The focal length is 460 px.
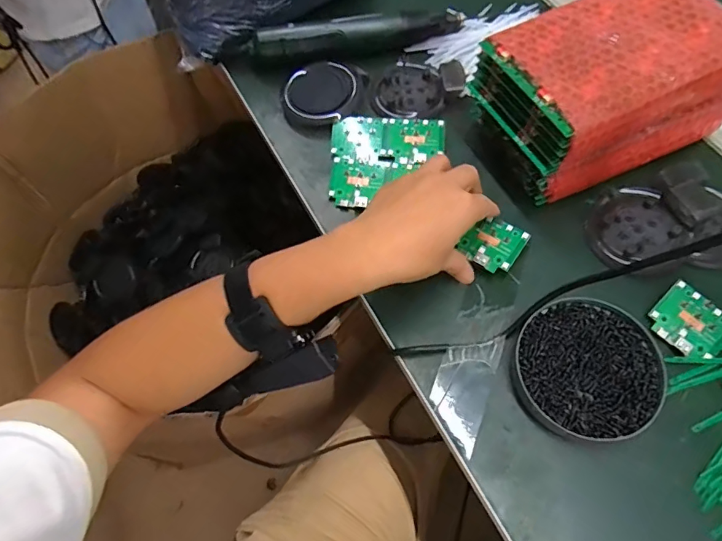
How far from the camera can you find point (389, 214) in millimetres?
336

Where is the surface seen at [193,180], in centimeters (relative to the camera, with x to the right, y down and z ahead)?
(-33.1, -17.8, 93.8)

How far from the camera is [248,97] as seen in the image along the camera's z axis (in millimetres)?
543

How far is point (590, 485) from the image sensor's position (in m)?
0.340

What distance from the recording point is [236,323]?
335 millimetres

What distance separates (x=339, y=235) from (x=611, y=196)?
28.3cm

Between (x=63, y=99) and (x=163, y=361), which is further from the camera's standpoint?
(x=63, y=99)

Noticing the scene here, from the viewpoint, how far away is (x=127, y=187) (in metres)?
0.910

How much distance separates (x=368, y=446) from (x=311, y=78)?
16.92 inches

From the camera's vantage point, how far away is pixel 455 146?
1.609ft

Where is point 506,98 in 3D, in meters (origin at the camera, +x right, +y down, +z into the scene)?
(0.130, -0.153, 0.411)

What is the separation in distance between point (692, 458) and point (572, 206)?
23.6 centimetres

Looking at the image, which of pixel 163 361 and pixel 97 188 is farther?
pixel 97 188

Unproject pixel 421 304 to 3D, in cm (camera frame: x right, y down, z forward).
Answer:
(5.5, 3.1, 41.4)

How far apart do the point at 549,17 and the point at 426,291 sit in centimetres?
26.5

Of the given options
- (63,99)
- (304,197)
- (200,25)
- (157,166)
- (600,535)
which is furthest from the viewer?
(157,166)

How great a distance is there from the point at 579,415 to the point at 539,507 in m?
0.074

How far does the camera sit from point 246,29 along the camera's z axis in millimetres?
540

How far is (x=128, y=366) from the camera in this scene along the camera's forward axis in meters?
0.343

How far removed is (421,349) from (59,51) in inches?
35.69

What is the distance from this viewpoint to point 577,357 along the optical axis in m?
0.362

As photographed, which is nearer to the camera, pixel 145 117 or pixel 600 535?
pixel 600 535

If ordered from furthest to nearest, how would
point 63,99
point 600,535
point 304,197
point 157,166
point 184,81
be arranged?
1. point 157,166
2. point 184,81
3. point 63,99
4. point 304,197
5. point 600,535
